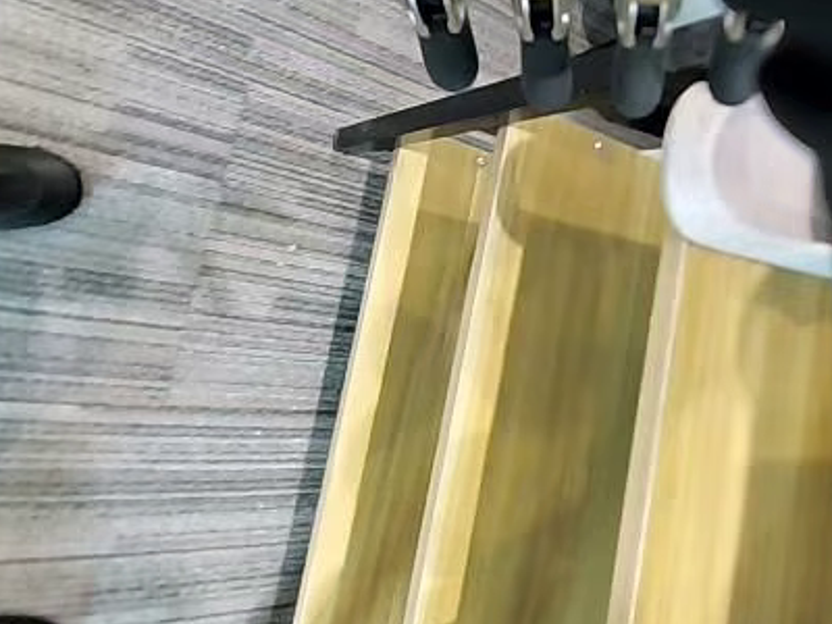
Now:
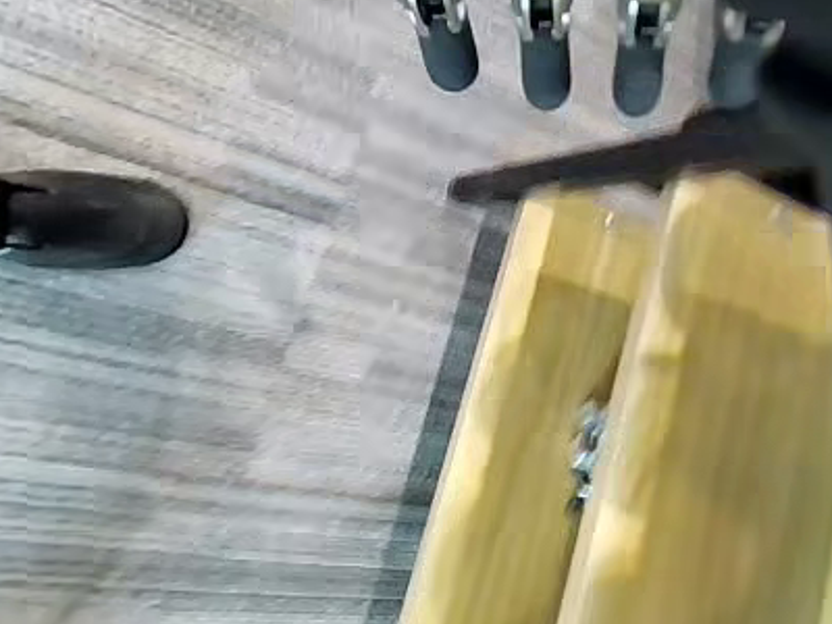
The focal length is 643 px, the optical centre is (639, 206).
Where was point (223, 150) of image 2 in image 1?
[108, 116]
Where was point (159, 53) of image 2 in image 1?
[34, 27]
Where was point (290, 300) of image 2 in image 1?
[189, 248]
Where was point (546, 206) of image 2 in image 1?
[420, 152]
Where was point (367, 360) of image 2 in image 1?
[270, 297]
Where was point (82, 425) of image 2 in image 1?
[7, 366]
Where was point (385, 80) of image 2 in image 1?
[262, 43]
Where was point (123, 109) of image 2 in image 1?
[9, 83]
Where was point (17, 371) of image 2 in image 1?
out of view
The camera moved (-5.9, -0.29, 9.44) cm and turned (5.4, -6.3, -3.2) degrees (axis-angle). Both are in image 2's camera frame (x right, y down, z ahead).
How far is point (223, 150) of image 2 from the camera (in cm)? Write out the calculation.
Same point in image 1: (108, 116)
Lens distortion: small
Corrected for the turn = (108, 116) rotated by (-5.4, 6.3, 3.2) degrees = (225, 157)
Shift in y = 157 - 150 = 7 px, too small to triangulate
Depth ≈ 48.6 cm
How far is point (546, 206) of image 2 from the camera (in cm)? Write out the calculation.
Same point in image 1: (420, 152)
Lens distortion: small
Corrected for the turn = (420, 152) rotated by (-5.4, 6.3, 3.2) degrees = (499, 204)
Shift in x = 499 - 546 = -47 px
Pixels from centre = 499 - 639 = -140 px
Depth = (focal length × move right - pixels from centre × move ahead) / shift = (643 × (-5.9) - (-140) × 9.44) / (-47) = (-3793.7 - (-1321.6)) / (-47) = -2472.1 / (-47) = 52.6 cm
